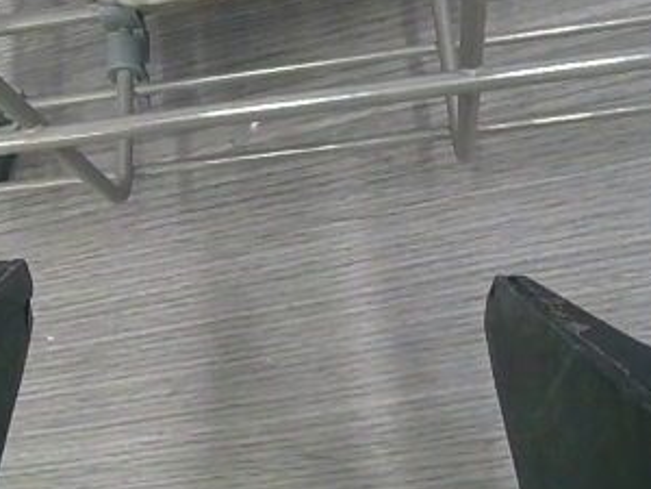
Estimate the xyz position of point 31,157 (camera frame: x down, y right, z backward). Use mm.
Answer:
(-29, -97, -275)

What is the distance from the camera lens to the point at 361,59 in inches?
10.29

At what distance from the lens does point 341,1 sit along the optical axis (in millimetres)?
269

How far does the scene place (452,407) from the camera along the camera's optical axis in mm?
232

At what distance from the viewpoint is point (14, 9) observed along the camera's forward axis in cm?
29.2

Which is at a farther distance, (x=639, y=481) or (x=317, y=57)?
(x=317, y=57)

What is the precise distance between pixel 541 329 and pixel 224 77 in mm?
133

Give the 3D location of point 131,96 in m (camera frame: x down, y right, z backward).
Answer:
(-0.040, -0.053, -0.228)

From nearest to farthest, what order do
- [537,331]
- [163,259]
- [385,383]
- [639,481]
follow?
[639,481] < [537,331] < [385,383] < [163,259]

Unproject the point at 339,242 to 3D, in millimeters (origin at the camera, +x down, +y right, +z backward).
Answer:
(-1, 4, -249)

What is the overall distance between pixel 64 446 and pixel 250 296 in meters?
0.070

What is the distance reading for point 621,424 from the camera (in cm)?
9.6

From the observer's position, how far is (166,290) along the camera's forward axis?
255mm

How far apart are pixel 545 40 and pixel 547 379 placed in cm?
15.8

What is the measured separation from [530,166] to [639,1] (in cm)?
6.0

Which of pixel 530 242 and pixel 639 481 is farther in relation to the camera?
pixel 530 242

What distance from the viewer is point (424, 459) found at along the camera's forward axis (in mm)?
229

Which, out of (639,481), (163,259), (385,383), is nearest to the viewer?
(639,481)

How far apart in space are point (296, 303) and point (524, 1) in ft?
0.374

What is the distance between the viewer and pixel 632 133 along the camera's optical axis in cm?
24.1

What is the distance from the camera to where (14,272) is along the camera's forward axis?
0.469 ft

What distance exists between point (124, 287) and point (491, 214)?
111 millimetres

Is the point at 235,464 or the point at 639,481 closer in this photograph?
the point at 639,481
